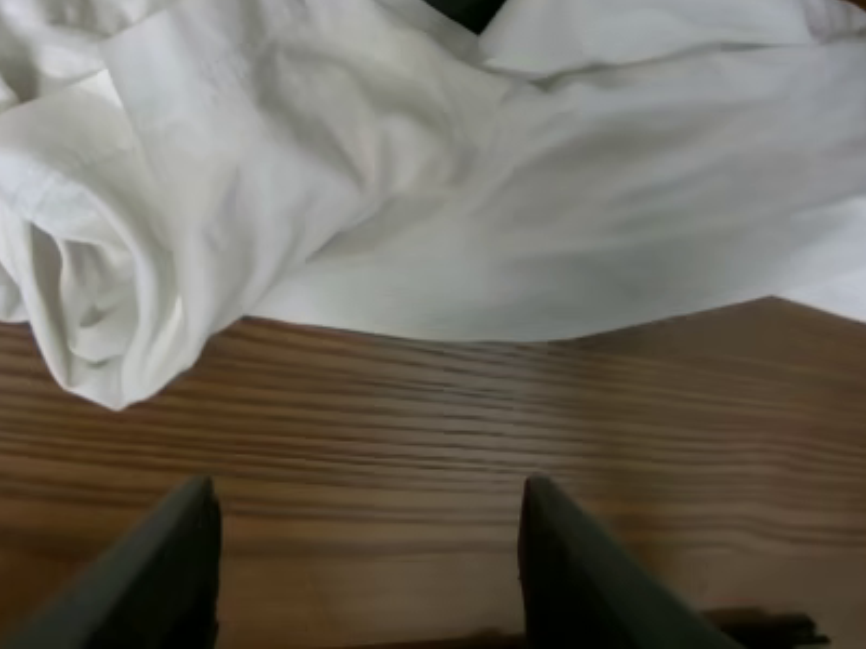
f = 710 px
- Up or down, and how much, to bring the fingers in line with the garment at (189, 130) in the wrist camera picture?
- Nudge it 1.1 inches up.
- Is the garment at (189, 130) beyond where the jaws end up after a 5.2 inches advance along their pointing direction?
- nope
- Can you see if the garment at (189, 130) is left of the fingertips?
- yep
